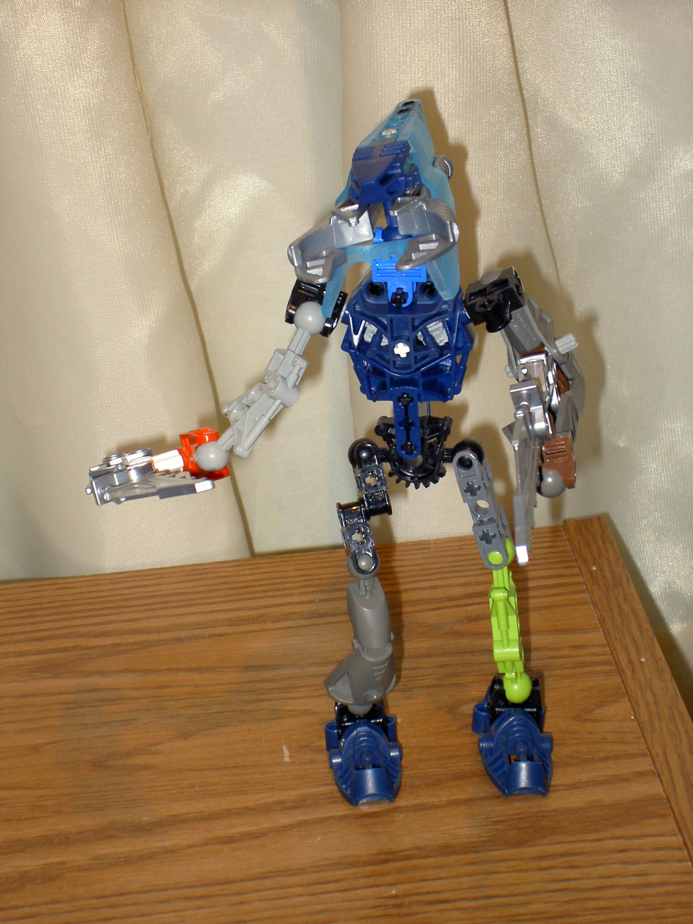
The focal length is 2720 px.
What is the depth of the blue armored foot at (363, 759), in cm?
86.8
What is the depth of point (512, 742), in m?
0.858
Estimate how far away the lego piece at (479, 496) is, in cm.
83.4
